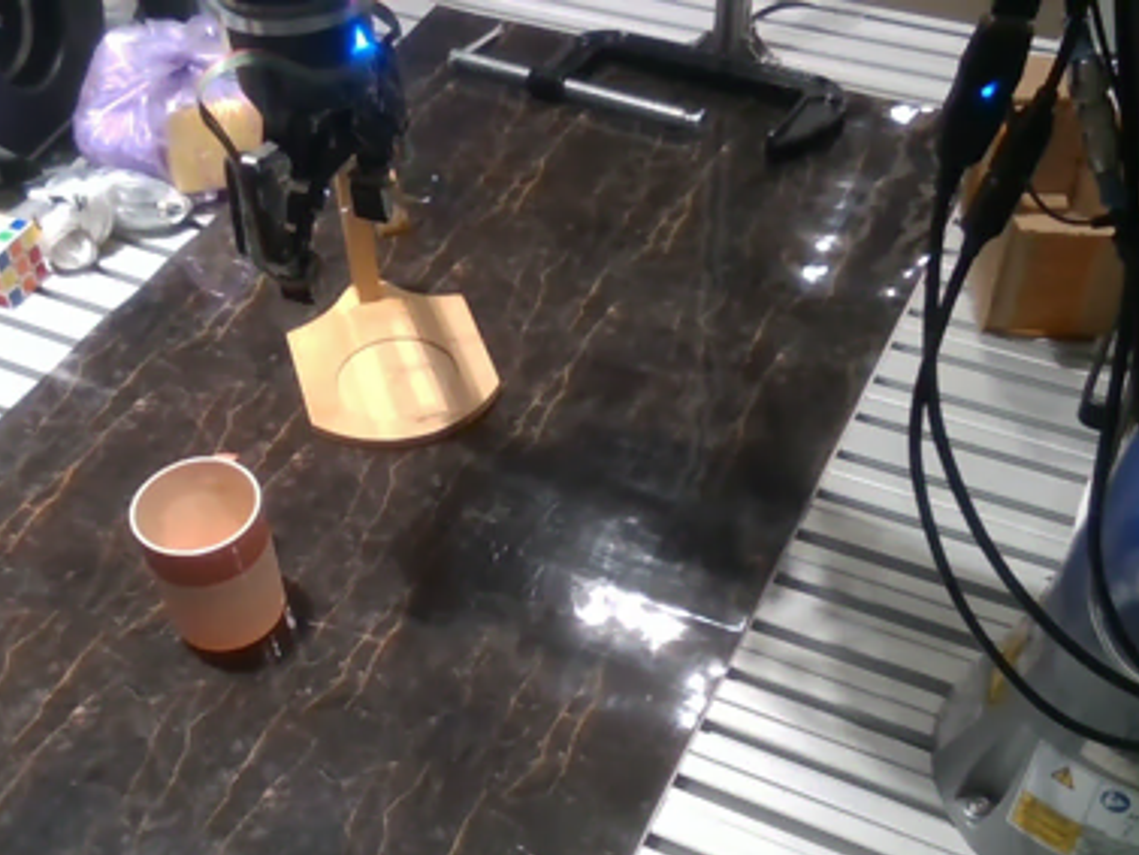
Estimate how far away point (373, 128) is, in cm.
78.8
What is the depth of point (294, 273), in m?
0.782
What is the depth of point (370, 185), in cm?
84.0
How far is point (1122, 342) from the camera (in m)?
0.533
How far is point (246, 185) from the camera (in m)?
0.724
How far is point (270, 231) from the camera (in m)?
0.737
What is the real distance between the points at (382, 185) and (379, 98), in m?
0.051
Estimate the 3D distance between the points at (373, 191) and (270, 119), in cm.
12.3
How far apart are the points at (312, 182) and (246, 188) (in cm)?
4.2
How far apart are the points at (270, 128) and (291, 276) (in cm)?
8.4
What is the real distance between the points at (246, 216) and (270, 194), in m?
0.020
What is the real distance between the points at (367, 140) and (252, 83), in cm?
8.7
